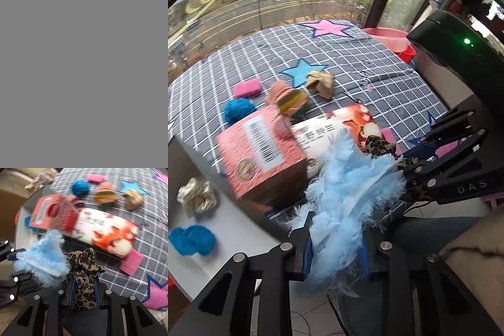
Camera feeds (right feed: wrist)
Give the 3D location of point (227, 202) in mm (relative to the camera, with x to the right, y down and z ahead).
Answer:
(-204, 63, 244)

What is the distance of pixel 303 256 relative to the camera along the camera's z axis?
0.228 feet

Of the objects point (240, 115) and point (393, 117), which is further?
point (393, 117)

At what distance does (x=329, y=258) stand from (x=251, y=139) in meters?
0.128

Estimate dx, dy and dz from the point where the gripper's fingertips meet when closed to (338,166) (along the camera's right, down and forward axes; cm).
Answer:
(0.2, -4.3, -2.2)

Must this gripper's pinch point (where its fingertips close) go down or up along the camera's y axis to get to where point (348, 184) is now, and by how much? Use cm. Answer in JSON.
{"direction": "up", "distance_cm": 3.1}

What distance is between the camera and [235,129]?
0.140 m

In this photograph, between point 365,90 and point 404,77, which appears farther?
point 404,77

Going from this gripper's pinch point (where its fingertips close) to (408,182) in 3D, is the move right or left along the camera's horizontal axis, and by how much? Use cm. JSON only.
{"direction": "right", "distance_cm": 5.8}

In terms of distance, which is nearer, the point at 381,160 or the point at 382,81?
the point at 381,160

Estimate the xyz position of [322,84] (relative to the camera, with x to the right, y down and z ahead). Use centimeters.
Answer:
(-2.9, -17.9, 30.8)

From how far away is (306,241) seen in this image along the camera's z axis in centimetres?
8.0

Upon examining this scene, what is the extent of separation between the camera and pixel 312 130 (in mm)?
246

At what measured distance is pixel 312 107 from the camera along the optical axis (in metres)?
0.334

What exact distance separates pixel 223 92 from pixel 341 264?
461mm

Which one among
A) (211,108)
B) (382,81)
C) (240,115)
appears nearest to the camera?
(240,115)

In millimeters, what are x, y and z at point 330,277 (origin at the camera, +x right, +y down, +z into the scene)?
(-3, 66, 79)

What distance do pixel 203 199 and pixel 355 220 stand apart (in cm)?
29.6

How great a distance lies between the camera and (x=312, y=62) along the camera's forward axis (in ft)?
1.250

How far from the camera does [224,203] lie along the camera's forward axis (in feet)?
0.796

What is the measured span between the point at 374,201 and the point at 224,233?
285 mm

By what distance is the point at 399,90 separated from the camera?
15.84 inches

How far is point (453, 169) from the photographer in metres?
0.078

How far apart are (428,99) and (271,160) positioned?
50.3cm

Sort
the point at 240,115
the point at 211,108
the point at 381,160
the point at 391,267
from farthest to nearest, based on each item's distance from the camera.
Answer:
1. the point at 211,108
2. the point at 240,115
3. the point at 381,160
4. the point at 391,267

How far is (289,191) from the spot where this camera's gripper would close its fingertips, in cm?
10.8

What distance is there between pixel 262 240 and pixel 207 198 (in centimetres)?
13.6
